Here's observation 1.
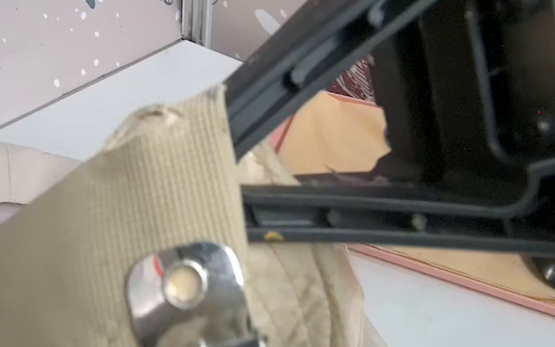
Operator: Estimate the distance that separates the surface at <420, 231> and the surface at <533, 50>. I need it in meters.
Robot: 0.034 m
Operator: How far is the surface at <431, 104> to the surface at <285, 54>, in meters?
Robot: 0.040 m
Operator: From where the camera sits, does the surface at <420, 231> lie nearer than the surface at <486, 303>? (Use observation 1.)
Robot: yes
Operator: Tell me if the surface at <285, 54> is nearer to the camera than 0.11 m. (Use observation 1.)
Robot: yes
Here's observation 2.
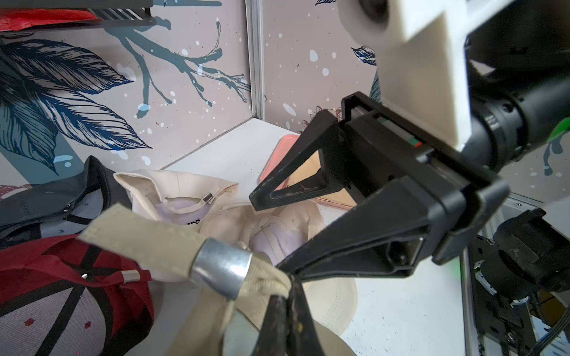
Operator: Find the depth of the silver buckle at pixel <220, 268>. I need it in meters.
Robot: 0.078 m
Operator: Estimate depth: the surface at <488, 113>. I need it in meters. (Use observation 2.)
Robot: 0.107 m
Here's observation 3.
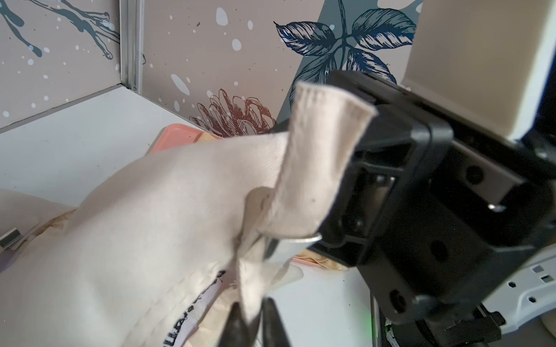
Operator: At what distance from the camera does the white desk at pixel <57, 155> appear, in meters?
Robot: 0.387 m
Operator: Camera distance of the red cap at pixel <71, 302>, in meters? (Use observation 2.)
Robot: 0.297 m
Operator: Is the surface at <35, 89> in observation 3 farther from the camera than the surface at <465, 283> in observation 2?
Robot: yes
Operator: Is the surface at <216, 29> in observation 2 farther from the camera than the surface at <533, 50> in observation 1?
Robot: yes
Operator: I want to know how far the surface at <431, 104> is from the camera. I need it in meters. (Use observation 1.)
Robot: 0.103 m
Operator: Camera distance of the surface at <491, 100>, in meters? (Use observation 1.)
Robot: 0.092 m
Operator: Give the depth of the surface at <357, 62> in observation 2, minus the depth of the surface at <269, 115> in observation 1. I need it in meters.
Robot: 0.509 m
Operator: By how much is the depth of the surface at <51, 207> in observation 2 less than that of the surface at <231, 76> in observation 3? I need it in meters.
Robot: 0.224 m
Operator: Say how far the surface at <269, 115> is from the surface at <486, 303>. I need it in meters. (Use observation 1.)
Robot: 0.418 m
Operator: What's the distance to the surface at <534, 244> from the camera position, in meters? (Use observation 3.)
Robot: 0.078 m
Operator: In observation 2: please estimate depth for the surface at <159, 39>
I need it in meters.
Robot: 0.504 m
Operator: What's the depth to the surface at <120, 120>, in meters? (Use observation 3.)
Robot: 0.510 m
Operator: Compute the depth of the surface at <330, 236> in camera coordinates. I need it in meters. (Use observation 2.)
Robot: 0.092 m
